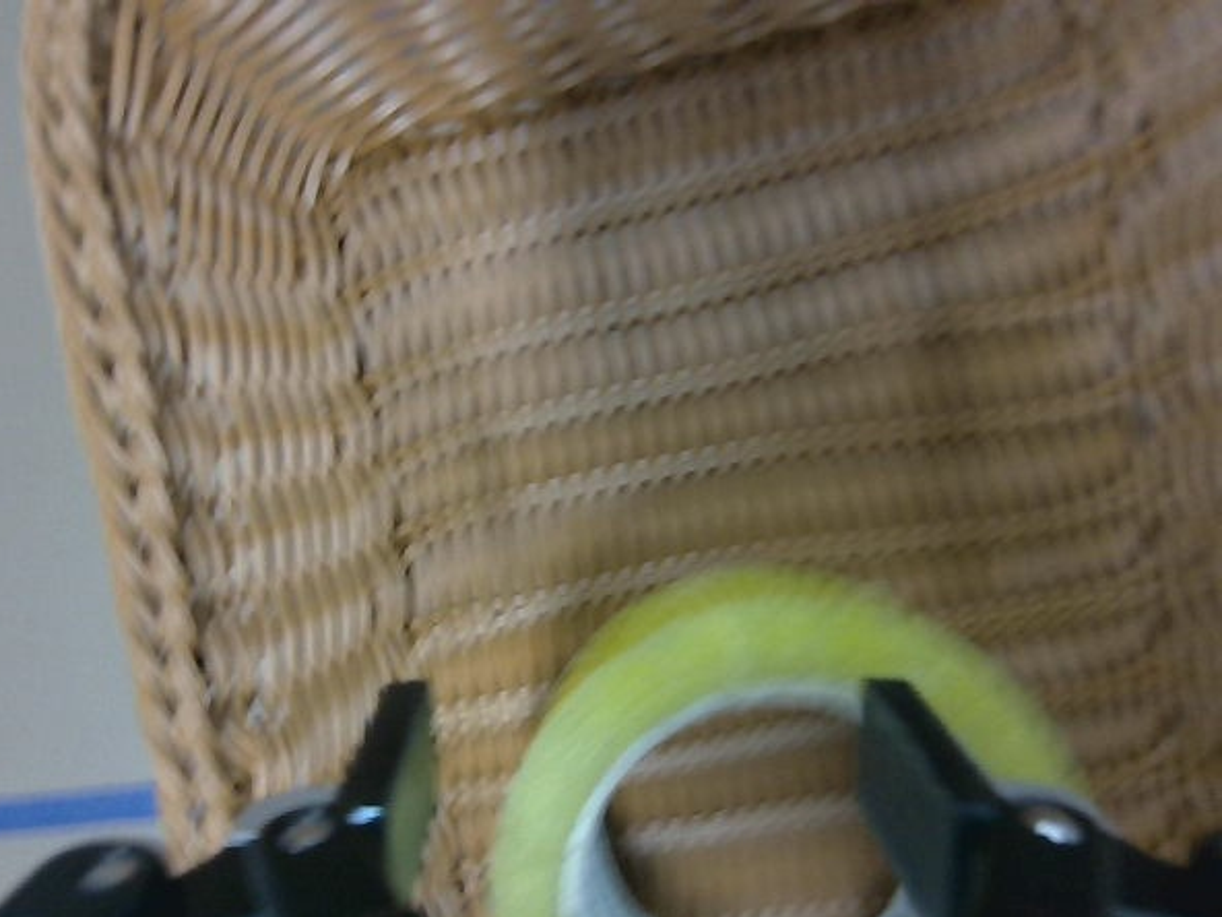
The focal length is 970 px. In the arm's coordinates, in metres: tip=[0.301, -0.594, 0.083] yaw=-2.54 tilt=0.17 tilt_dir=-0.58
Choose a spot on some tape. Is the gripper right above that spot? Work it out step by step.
Tape: pixel (727, 641)
Going straight down, the gripper lands at: (648, 716)
Error right in the picture ≈ 0.013 m
Error up in the picture ≈ 0.013 m
Picture right, in the arm's axes = (cos(yaw), sin(yaw)) = (cos(-2.54), sin(-2.54)) = (-0.824, -0.566)
Picture up, in the arm's axes = (-sin(yaw), cos(yaw)) = (0.566, -0.824)
Move = error right × picture right + error up × picture up = 0.013 × (-0.824, -0.566) + 0.013 × (0.566, -0.824) = (-0.003, -0.018) m
New position = tip + move = (0.301, -0.594) + (-0.003, -0.018) = (0.298, -0.612) m
Length of the move = √((-0.003)² + (-0.018)²) = 0.018 m
Lined up (within 0.02 m)? 0.018 < 0.02, so yes
